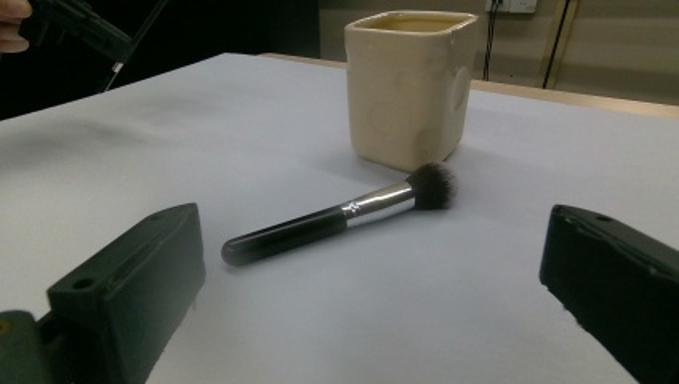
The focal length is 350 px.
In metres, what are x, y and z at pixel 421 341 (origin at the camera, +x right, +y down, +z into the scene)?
(0.040, 0.072, 0.166)

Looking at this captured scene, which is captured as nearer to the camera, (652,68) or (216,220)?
(216,220)

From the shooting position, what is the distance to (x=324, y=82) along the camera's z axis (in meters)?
0.491

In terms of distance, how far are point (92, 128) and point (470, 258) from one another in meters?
0.441

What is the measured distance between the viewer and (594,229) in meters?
0.075

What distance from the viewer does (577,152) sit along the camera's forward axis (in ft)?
0.965

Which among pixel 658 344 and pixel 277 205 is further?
pixel 277 205

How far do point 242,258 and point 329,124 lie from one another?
8.07 inches

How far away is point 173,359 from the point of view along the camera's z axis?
168 millimetres

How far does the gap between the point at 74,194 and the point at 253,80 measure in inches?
11.65

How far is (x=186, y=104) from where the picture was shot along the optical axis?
1.501ft

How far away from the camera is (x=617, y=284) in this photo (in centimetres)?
7.0

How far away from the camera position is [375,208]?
232mm

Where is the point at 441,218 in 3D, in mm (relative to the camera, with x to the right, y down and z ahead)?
(70, 19, 237)

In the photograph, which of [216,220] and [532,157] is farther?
[532,157]

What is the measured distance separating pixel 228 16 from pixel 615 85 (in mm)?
1321

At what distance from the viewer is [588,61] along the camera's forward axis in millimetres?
1213
